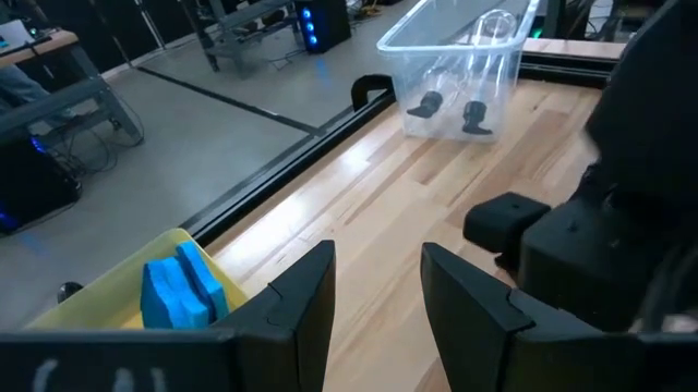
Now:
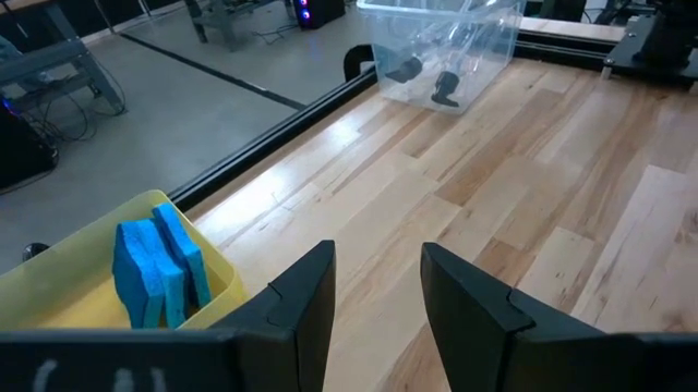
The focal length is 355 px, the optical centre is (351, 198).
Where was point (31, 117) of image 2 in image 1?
[56, 152]
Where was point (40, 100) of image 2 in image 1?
[65, 135]
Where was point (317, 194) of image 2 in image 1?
[332, 224]
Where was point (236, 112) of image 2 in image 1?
[249, 138]
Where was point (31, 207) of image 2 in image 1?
[57, 238]
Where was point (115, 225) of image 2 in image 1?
[142, 265]
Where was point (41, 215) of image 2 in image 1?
[67, 245]
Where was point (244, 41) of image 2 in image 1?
[255, 69]
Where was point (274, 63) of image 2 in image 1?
[284, 88]
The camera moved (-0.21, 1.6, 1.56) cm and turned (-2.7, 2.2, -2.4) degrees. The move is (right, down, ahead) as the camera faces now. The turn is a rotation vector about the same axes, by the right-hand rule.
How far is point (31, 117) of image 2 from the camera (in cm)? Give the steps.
In image 1: (56, 152)
Lens distortion: small
Corrected for the turn = (56, 152) rotated by (2.7, -2.2, 2.4) degrees = (32, 120)
Shift in y = 120 − 117 = 3 px, too small to triangulate
Estimated depth ≈ 250.3 cm
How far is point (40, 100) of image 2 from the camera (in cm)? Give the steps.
In image 1: (65, 135)
Lens distortion: small
Corrected for the turn = (65, 135) rotated by (2.7, -2.2, 2.4) degrees = (42, 102)
Shift in x = 42 − 40 = 2 px, too small to triangulate
Estimated depth ≈ 250.6 cm
